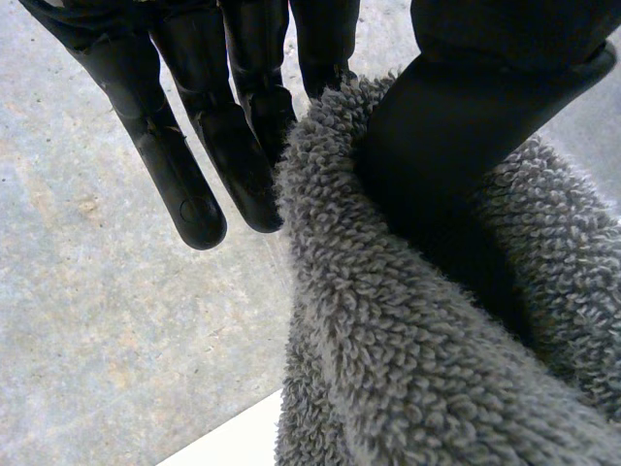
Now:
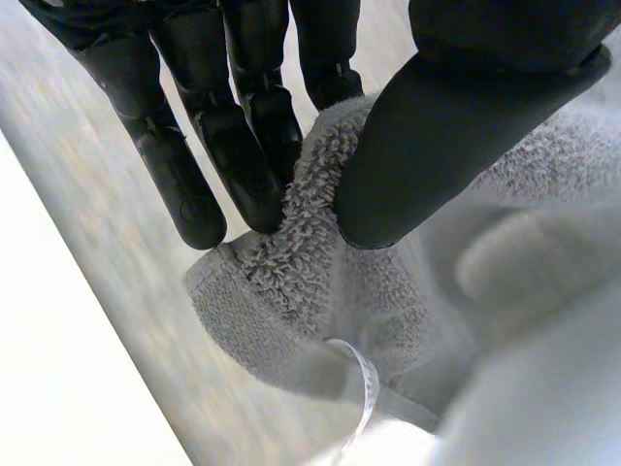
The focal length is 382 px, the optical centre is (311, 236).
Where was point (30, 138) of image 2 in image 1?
out of view
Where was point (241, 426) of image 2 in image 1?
out of view
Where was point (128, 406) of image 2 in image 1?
out of view
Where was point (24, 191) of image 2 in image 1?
out of view
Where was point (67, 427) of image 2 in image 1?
out of view
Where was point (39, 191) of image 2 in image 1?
out of view
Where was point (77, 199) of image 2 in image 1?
out of view
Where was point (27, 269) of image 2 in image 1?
out of view
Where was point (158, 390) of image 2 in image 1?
out of view
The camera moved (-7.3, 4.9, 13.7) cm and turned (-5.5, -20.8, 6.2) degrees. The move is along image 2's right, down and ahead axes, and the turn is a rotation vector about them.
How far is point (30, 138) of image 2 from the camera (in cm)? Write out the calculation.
Same point in image 1: out of view, so can't triangulate
Estimated depth: about 51.8 cm
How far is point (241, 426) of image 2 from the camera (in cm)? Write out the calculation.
Same point in image 1: out of view, so can't triangulate
Estimated depth: about 52.4 cm
